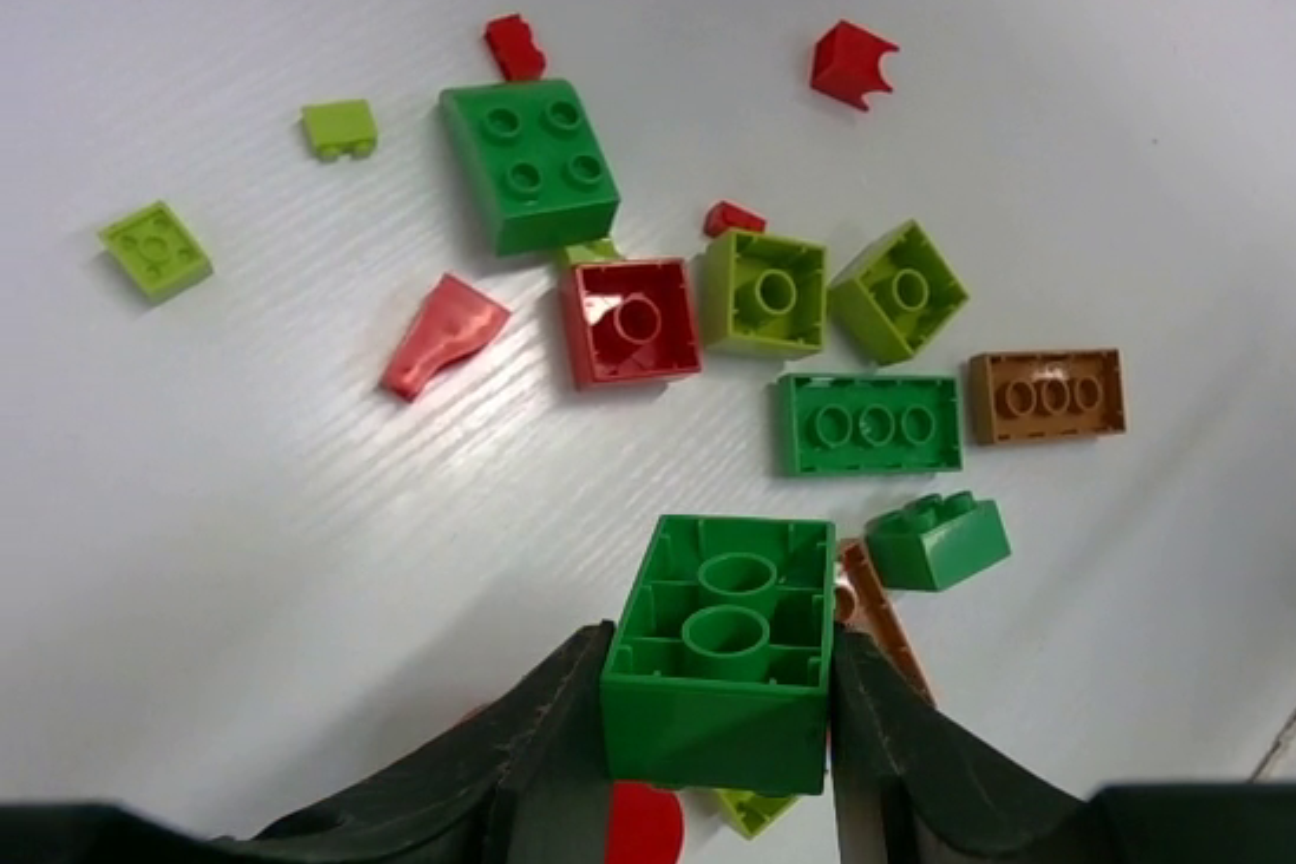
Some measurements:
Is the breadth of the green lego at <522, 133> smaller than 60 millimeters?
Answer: Yes.
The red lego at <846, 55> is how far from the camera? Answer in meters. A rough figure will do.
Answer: Approx. 0.29 meters.
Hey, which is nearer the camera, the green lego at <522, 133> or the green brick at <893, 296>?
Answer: The green lego.
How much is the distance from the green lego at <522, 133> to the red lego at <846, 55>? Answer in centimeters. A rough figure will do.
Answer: Approx. 11 centimeters.
